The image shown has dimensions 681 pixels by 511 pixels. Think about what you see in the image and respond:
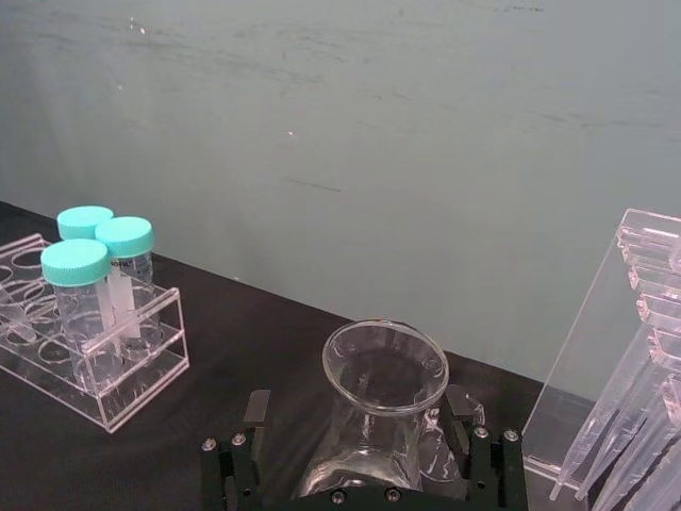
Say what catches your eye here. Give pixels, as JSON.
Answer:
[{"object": "clear acrylic stand", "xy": [629, 351]}]

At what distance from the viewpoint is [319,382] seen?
33.3cm

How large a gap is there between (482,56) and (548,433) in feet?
1.600

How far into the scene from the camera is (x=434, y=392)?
0.155 meters

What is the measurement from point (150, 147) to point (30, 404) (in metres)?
0.715

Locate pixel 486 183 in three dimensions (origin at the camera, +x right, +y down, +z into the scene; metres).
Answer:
(0.225, -0.111, 0.637)

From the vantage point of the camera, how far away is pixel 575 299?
0.661 m

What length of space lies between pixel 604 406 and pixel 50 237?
56.3 cm

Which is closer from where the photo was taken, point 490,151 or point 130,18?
point 490,151

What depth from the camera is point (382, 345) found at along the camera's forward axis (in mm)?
157

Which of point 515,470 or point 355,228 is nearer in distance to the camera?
point 515,470

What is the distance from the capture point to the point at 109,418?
28.1 cm

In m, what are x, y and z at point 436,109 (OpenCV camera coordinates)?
(0.145, -0.219, 0.619)

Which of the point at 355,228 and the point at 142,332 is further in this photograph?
the point at 355,228

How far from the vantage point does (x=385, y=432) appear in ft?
0.469

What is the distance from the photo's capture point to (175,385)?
1.041 feet

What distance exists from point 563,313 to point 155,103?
850 millimetres

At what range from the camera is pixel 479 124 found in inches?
23.70
